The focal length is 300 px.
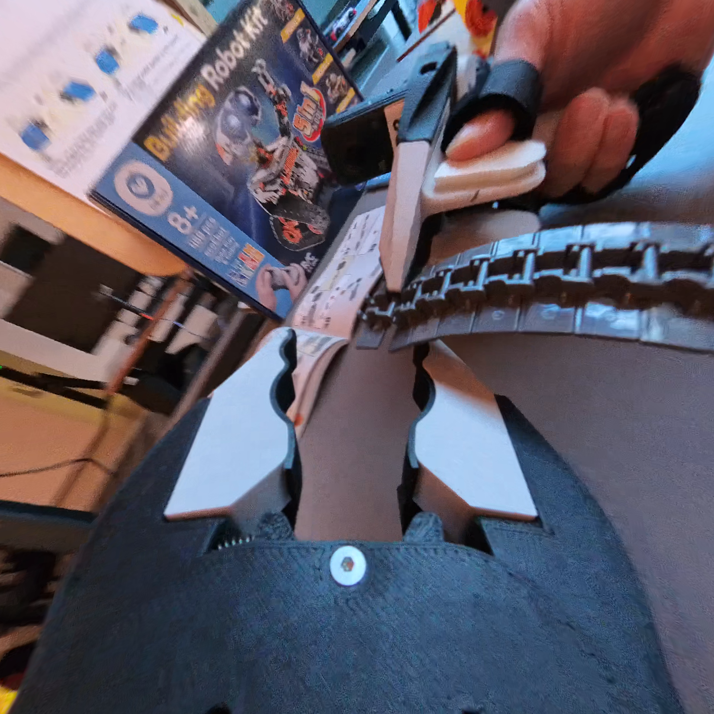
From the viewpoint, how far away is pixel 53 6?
0.357 metres

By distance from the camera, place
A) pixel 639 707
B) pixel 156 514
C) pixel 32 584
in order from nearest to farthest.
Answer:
pixel 639 707, pixel 156 514, pixel 32 584

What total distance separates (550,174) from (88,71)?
1.762 ft

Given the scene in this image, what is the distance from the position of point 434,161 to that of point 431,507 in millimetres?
132

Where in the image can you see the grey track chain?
(541,286)

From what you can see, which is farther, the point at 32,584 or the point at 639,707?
the point at 32,584

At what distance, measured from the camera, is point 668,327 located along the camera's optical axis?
64 millimetres

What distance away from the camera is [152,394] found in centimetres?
147.8

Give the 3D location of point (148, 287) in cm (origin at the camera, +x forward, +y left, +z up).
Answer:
(144.9, 101.0, 33.6)

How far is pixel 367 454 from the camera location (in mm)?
199

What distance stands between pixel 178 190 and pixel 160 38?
27.4cm

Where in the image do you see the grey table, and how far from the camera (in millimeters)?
(598,425), 124 millimeters

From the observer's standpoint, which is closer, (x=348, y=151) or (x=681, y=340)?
(x=681, y=340)

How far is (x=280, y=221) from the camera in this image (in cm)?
37.7

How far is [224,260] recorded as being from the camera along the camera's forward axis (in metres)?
0.349

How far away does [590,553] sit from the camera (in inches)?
2.16

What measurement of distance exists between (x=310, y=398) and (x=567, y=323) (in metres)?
0.215

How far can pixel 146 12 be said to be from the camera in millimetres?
390

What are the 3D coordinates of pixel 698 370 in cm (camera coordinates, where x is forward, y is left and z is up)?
(11.2, -12.8, -0.5)
